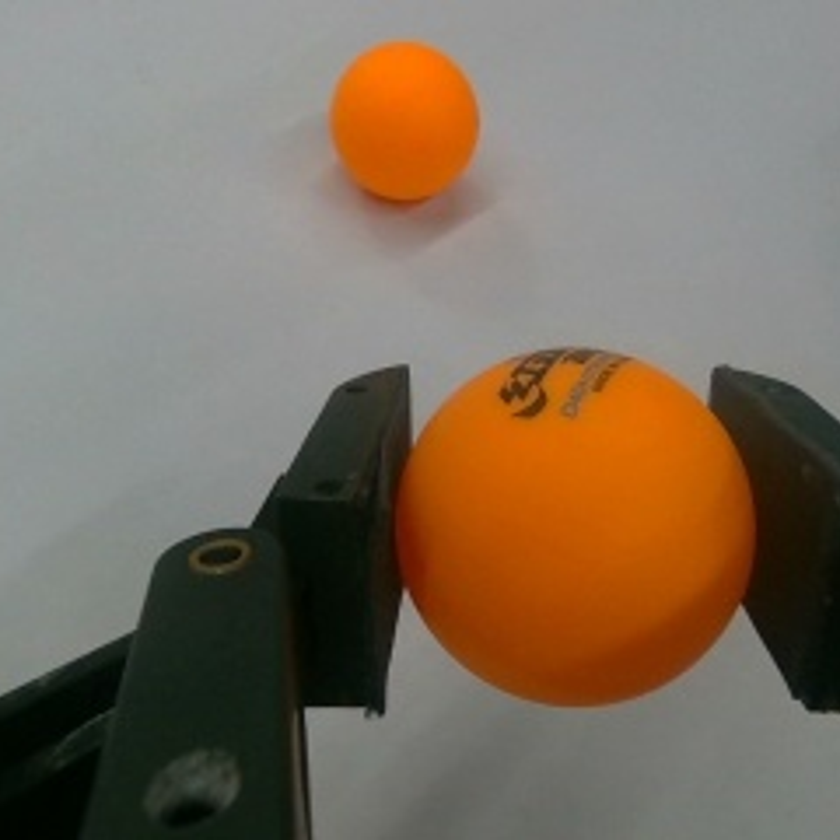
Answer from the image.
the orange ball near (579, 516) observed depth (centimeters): 7.8
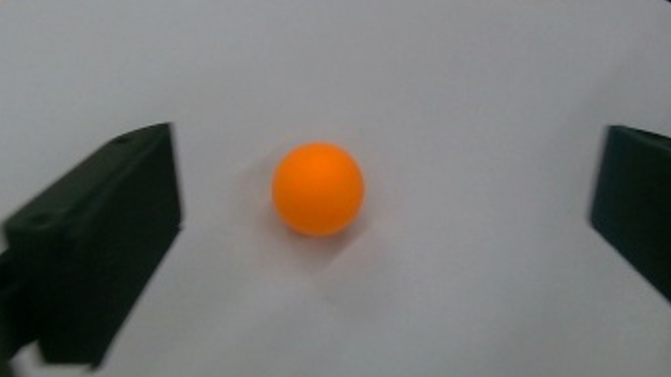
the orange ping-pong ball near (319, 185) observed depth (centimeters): 17.7
